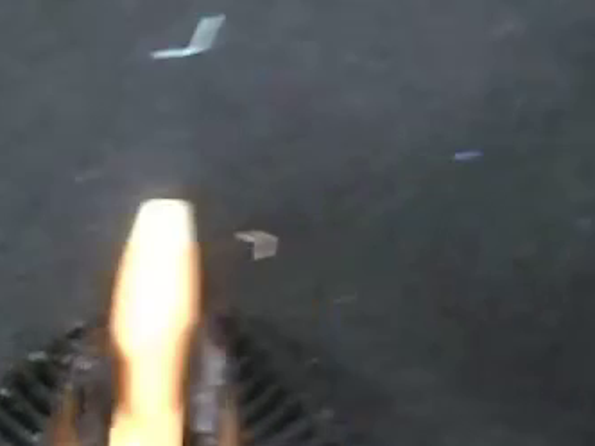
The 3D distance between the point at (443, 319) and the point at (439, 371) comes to 1 centimetre.
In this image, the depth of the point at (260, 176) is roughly 12 centimetres.
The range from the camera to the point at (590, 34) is 12 centimetres.
